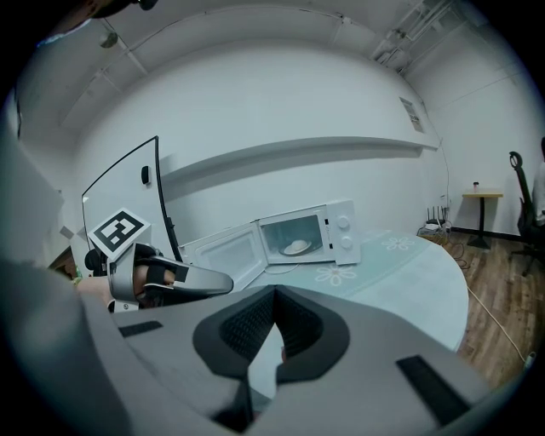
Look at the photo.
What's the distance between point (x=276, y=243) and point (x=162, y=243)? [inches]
27.6 in

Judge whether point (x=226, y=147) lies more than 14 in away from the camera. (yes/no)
yes

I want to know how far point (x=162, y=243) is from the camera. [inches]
24.4 in

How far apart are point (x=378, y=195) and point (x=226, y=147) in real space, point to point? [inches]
57.9 in

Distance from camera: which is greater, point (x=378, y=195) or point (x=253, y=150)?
point (x=378, y=195)

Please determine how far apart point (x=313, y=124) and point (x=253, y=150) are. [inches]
20.2 in

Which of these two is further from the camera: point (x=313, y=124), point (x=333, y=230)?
point (x=313, y=124)

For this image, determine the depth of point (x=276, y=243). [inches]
30.3 in

